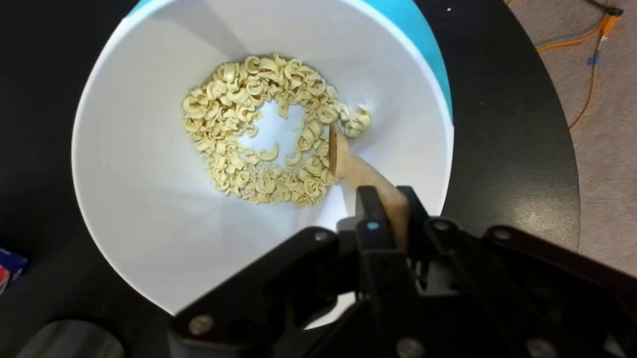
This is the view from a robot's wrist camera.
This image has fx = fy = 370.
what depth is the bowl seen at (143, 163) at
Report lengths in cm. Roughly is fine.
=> Estimated at 35 cm.
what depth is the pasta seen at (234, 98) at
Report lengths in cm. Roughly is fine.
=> Estimated at 39 cm.
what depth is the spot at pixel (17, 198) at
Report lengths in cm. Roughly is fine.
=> Estimated at 47 cm.
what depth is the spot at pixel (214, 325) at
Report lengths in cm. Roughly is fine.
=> Estimated at 9 cm.
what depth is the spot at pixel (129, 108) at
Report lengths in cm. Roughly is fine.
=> Estimated at 31 cm.
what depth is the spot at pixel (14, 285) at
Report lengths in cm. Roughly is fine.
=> Estimated at 52 cm.
